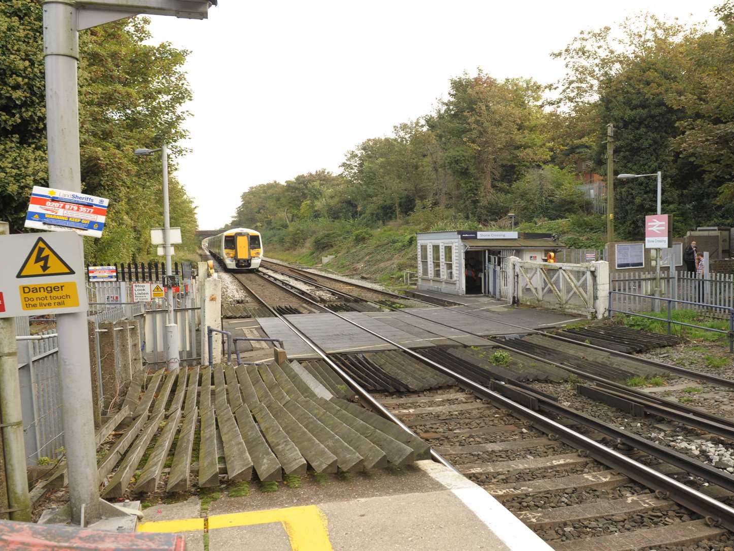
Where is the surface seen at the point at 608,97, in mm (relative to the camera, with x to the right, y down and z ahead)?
(12605, -9297, 32594)

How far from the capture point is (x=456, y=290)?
84.4 ft

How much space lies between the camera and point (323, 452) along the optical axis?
18.2 feet

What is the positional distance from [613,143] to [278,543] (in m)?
28.4

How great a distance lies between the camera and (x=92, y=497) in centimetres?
447

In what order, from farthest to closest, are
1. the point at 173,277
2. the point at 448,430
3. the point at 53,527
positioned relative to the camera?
the point at 173,277
the point at 448,430
the point at 53,527

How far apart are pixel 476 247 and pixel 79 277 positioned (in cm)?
2055

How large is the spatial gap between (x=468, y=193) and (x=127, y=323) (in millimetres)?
39119

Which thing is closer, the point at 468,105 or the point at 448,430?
the point at 448,430

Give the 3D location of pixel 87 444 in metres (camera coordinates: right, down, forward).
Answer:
(-1.90, 1.15, 4.43)

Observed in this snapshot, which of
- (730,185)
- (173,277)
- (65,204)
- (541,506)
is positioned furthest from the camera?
(730,185)

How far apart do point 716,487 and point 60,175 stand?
20.2 ft

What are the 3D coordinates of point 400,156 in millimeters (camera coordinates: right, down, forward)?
(2877, -9935, 53235)

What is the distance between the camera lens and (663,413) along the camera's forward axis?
8173mm

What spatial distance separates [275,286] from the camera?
1408 inches

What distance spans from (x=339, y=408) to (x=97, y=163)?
12679mm

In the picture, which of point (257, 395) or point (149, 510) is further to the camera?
point (257, 395)

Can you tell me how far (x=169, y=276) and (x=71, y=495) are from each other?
928cm

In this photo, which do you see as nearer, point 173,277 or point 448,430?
point 448,430

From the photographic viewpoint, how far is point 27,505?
438cm

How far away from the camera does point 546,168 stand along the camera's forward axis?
4352cm

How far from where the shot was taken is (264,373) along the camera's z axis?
413 inches

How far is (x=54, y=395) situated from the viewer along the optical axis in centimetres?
608
